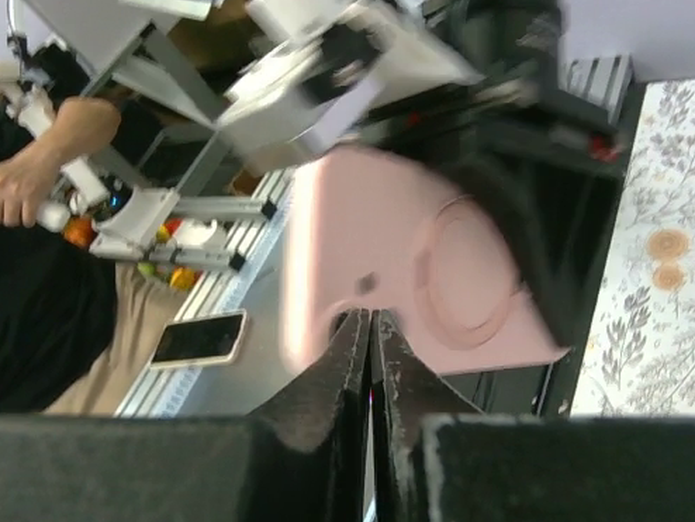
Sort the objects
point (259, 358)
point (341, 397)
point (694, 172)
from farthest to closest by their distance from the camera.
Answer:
point (259, 358) → point (694, 172) → point (341, 397)

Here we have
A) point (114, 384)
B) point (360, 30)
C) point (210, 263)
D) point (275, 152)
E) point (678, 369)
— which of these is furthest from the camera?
point (114, 384)

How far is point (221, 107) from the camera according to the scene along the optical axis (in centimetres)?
244.2

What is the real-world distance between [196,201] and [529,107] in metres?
0.93

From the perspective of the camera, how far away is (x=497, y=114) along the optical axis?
179 millimetres

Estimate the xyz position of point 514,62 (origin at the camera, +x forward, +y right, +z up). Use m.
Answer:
(0.195, 0.061, 0.072)

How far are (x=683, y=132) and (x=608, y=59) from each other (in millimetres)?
189

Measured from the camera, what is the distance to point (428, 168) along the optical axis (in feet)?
0.62

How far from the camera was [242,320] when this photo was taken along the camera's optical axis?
793 millimetres

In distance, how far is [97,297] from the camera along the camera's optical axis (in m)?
1.08

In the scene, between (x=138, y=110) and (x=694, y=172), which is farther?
(x=138, y=110)

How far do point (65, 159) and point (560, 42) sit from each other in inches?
38.18

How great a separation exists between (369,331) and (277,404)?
2.18 inches

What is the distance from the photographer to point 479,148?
17.3cm

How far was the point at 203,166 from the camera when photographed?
7.939 feet

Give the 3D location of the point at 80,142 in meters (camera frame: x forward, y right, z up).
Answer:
(1.013, -0.483, 0.215)

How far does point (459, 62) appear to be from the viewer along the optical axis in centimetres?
17.8

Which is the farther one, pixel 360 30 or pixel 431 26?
pixel 431 26

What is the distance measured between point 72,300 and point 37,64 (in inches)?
53.56

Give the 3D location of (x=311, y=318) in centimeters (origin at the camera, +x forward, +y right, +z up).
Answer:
(16.0, -1.0, -1.7)

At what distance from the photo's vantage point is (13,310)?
3.188 ft

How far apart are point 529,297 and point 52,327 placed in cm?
100.7

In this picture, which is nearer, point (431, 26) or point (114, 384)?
point (431, 26)
